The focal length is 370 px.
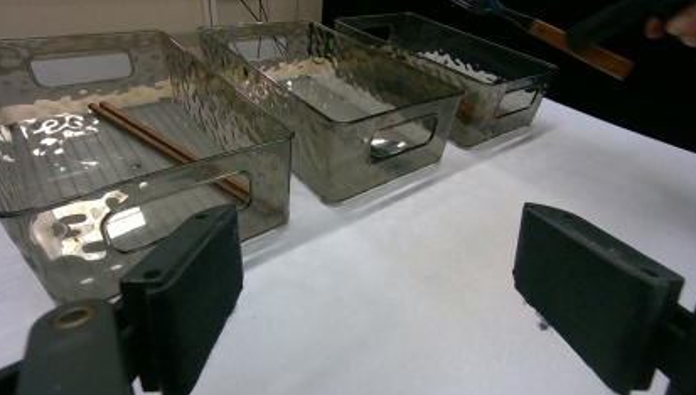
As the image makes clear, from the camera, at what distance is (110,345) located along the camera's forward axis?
52 mm

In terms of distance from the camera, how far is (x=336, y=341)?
0.209 m

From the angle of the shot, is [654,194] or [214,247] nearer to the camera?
[214,247]

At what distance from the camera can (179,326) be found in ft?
0.214

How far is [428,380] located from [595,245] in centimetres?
15.2

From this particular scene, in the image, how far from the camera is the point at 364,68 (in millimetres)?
437

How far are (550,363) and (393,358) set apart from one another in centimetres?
9.4

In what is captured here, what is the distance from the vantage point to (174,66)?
38.6 cm

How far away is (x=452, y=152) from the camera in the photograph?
1.327ft

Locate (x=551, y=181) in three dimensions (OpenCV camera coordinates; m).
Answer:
(0.213, -0.017, 0.379)

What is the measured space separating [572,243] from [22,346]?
251 millimetres

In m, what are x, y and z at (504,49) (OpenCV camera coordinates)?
(0.208, -0.196, 0.481)

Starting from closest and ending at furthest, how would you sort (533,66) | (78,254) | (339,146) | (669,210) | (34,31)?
1. (78,254)
2. (339,146)
3. (669,210)
4. (533,66)
5. (34,31)

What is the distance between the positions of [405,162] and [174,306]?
0.956ft

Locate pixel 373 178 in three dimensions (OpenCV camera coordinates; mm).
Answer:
(22, -17, 319)

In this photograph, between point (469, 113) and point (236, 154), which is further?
point (469, 113)

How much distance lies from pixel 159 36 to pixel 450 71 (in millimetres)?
311

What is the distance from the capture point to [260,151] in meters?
0.225

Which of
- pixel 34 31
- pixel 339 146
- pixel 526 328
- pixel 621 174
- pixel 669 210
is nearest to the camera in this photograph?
pixel 526 328

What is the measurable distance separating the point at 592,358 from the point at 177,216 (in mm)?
268

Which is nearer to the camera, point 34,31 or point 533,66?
point 533,66

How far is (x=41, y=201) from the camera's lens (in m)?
0.270

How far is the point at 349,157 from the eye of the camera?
28.4 centimetres
